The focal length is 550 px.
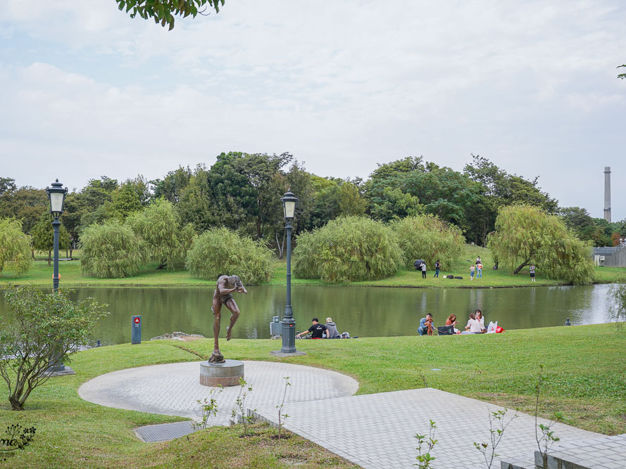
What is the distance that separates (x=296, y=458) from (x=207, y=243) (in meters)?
40.9

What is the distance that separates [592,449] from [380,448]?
2255mm

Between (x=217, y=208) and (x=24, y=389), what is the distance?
4559 cm

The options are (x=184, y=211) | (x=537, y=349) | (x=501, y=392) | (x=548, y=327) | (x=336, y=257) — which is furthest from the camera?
(x=184, y=211)

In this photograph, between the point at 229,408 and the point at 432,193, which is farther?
the point at 432,193

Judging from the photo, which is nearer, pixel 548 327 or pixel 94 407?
pixel 94 407

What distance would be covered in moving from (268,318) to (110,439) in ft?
61.1

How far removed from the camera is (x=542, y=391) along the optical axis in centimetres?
918

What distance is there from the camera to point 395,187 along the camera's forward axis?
2696 inches

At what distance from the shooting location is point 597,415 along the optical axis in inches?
293

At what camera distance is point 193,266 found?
46140 mm

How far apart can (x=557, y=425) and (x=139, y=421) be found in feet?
18.9

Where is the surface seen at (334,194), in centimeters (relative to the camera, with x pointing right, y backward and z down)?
(246, -6238, -455)

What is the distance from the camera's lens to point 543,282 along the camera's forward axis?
1752 inches

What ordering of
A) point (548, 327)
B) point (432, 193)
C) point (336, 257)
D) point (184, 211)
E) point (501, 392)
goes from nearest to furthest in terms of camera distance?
point (501, 392), point (548, 327), point (336, 257), point (184, 211), point (432, 193)

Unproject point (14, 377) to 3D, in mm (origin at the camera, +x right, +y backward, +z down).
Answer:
(-6014, -10953, 2879)

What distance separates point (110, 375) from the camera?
38.6 feet

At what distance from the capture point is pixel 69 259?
6638 cm

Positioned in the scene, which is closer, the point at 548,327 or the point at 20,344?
the point at 20,344

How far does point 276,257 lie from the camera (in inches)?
2395

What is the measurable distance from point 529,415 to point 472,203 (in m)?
62.7

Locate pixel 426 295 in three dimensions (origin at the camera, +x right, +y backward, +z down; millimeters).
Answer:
(7253, -35381, 3922)

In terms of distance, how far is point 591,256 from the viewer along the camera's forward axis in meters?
49.3
